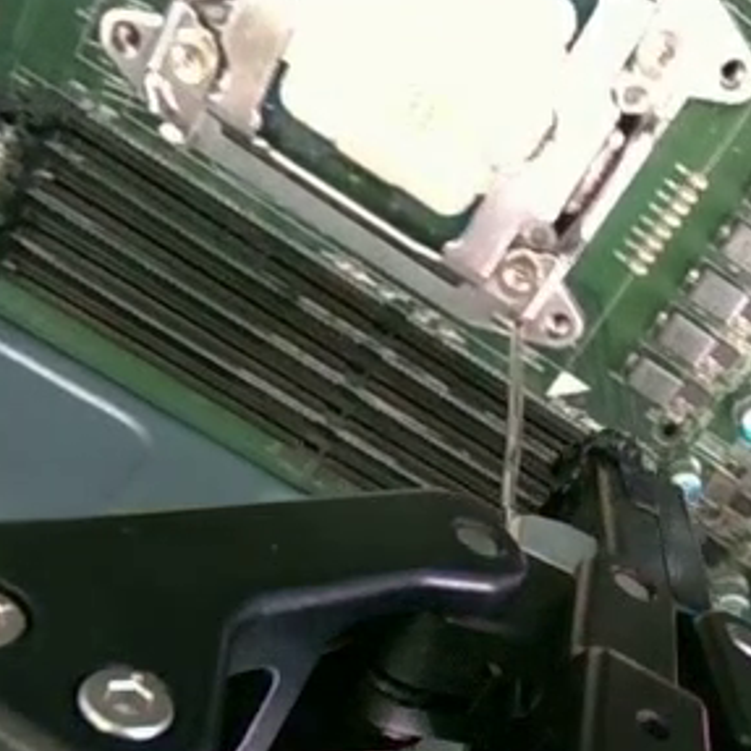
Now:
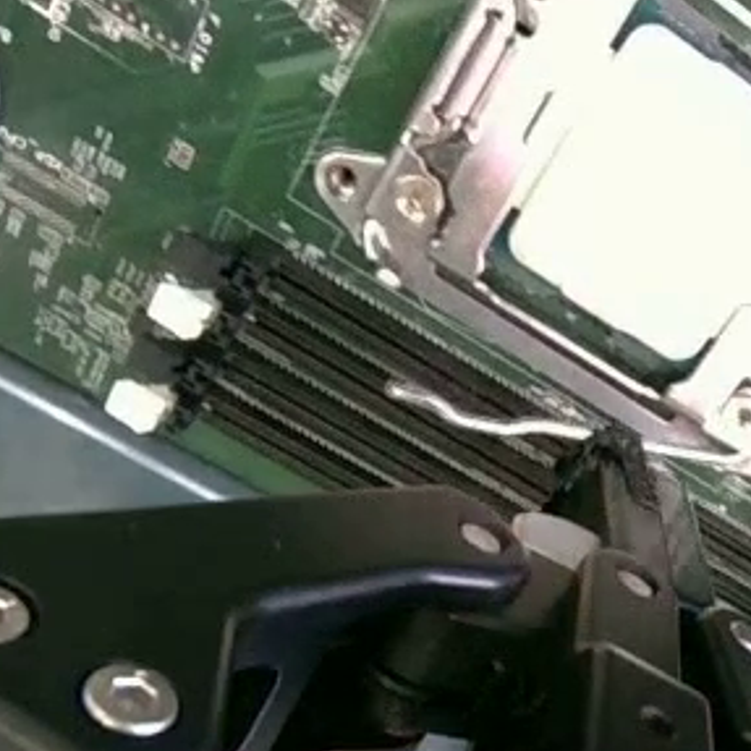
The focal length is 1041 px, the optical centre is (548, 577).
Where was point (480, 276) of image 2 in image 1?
[257, 131]
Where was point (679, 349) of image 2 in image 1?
[450, 205]
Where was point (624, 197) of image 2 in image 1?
[384, 50]
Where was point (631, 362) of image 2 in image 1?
[414, 224]
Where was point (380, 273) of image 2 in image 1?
[163, 128]
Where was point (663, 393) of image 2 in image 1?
[444, 255]
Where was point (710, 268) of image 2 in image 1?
[472, 122]
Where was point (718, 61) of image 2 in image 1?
out of view
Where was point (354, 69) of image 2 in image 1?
out of view
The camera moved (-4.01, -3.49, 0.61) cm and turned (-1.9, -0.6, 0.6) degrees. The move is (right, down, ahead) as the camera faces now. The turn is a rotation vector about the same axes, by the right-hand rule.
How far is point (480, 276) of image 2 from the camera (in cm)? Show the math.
Match in image 1: (257, 131)
Lens distortion: small
Without the rotation = (257, 131) rotated by (1.9, 0.6, -0.6) degrees = (260, 94)
Parallax in x = 260 - 480 = -220 px
Pixels from centre = 260 - 548 = -288 px
Depth = (focal length × move right - pixels from centre × move ahead) / parallax = (1041 × (-4.01) - (-288) × 0.61) / (-220) = (-4174.41 - (-175.68)) / (-220) = -3998.73 / (-220) = 18.2 cm
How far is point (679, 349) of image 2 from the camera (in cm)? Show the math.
Match in image 1: (450, 205)
Lens distortion: small
Without the rotation = (450, 205) rotated by (1.9, 0.6, -0.6) degrees = (456, 167)
Parallax in x = 456 - 679 = -223 px
Pixels from centre = 456 - 548 = -92 px
Depth = (focal length × move right - pixels from centre × move ahead) / parallax = (1041 × (-4.01) - (-92) × 0.61) / (-223) = (-4174.41 - (-56.12)) / (-223) = -4118.29 / (-223) = 18.5 cm
